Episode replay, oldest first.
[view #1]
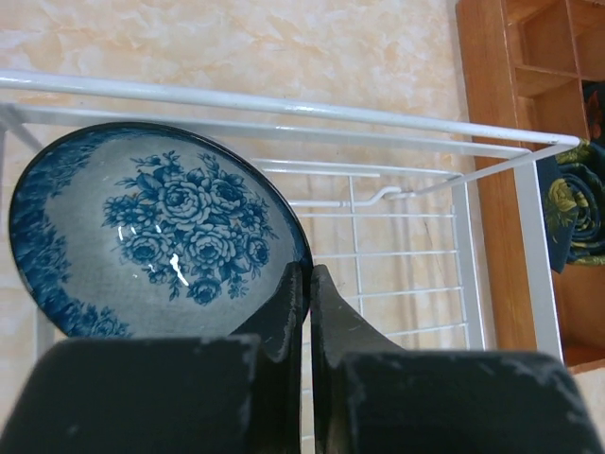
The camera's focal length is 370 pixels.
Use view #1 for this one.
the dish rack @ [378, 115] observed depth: 0.14 meters
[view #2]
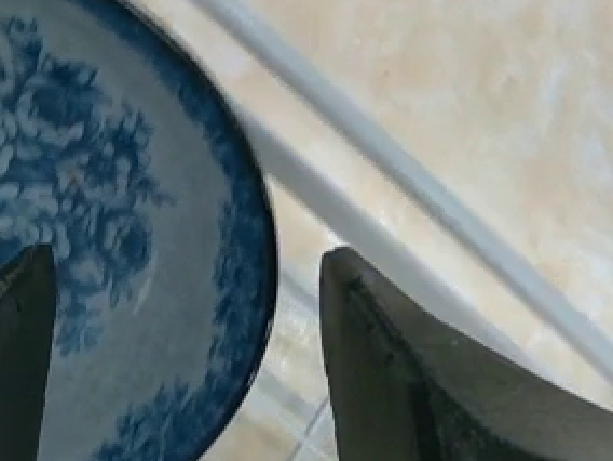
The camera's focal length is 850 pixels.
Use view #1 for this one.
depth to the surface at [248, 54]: 0.28 meters
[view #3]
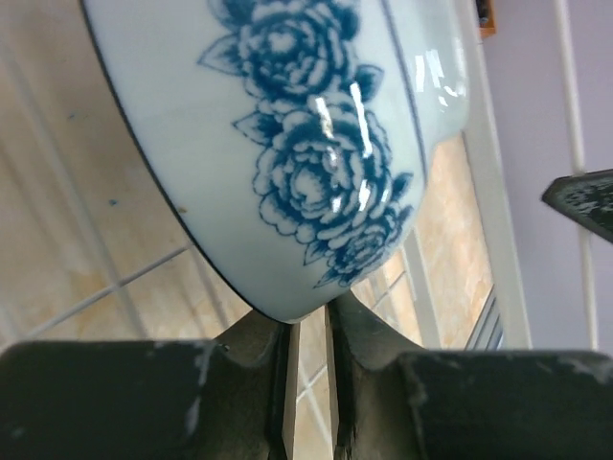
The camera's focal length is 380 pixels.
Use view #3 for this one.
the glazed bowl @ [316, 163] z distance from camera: 0.07 meters
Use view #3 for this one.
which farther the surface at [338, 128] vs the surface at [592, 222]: The surface at [592, 222]
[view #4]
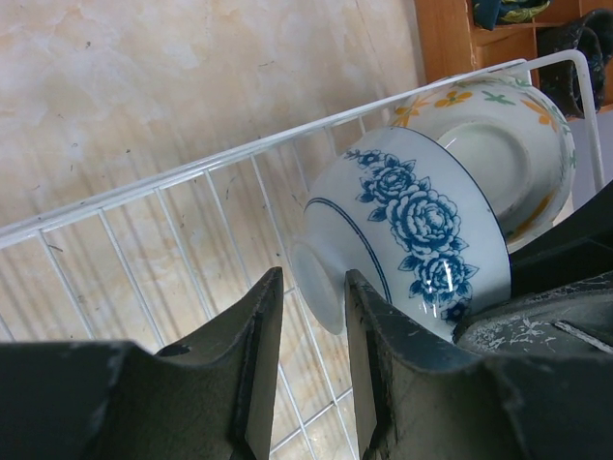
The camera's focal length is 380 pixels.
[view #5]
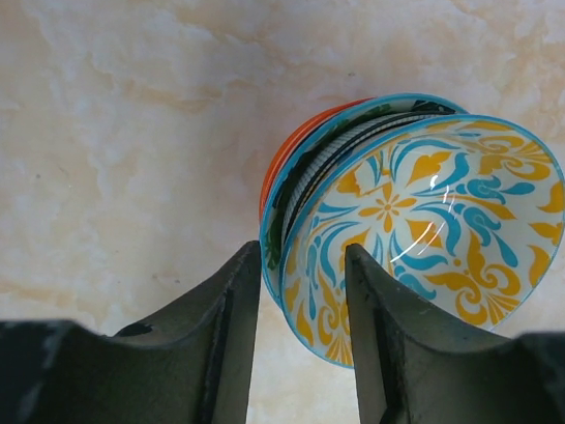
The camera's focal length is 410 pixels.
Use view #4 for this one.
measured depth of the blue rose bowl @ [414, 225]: 0.14 meters
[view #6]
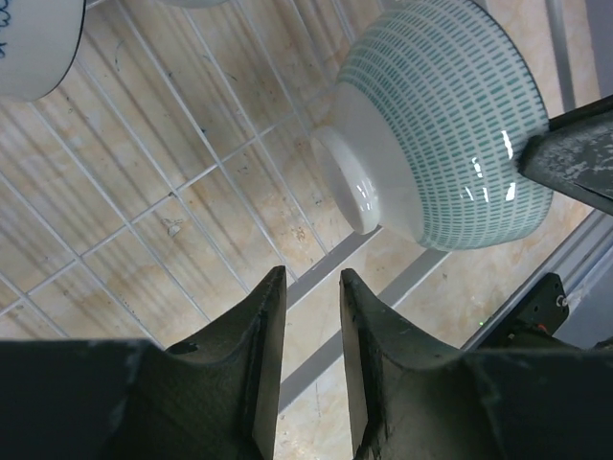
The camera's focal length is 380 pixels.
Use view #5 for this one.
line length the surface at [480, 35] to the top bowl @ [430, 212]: 0.14 meters
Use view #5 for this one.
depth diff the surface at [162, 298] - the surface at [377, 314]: 0.18 meters
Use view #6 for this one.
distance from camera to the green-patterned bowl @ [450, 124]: 0.12 meters
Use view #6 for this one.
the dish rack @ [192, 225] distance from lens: 0.24 meters
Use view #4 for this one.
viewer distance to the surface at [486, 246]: 0.14 meters
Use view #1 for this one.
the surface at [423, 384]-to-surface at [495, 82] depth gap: 0.29 meters
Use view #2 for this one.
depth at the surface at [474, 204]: 0.32 meters
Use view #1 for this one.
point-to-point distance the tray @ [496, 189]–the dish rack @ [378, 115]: 0.23 meters
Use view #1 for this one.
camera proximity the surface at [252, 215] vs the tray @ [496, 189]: The surface at [252, 215]
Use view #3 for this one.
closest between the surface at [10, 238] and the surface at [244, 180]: The surface at [244, 180]
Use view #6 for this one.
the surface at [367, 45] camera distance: 0.14 meters
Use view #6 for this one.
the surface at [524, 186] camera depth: 0.12 meters
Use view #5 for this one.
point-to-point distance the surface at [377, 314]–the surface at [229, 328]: 0.03 meters
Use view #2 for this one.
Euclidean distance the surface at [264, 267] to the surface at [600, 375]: 0.22 meters
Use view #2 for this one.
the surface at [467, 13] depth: 0.33 meters
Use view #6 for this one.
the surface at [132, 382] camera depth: 0.03 meters
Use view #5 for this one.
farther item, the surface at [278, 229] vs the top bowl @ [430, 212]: The top bowl @ [430, 212]
